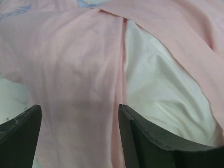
Query: Advance the TCP 2 centimeters along its approach direction: would it remain short of the pillowcase seen at (77, 57)?
Result: Yes
Query: sideways offset the pillowcase seen at (77, 57) vs gripper
Result: 0.4 centimeters left
